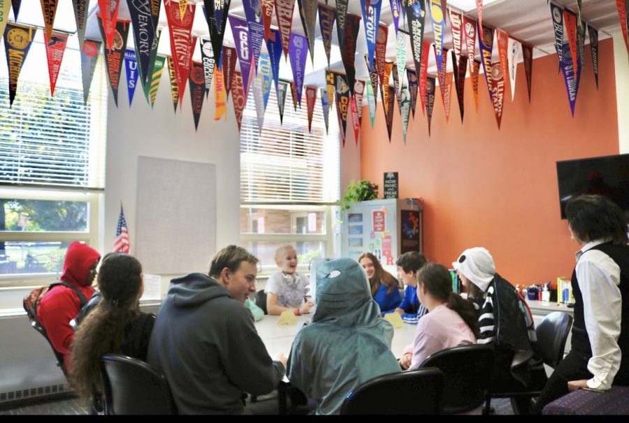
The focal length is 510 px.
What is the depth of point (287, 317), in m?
3.512
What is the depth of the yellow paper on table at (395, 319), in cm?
341.0
